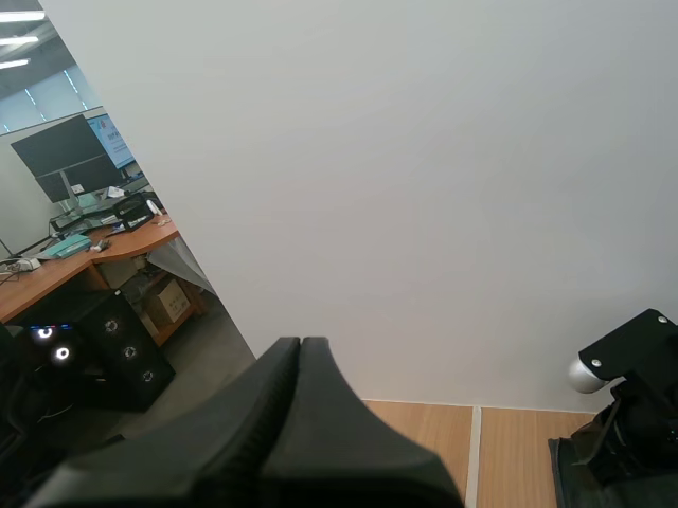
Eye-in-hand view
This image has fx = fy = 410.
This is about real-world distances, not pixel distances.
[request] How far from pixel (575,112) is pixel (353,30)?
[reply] 198 mm
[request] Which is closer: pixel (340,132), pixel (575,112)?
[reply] pixel (575,112)
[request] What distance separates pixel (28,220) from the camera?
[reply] 2912 mm
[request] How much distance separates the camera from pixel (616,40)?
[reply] 298 mm
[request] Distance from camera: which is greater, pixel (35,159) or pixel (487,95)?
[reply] pixel (35,159)
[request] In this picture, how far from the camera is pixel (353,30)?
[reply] 352 mm
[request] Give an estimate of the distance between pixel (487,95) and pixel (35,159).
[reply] 3545 mm
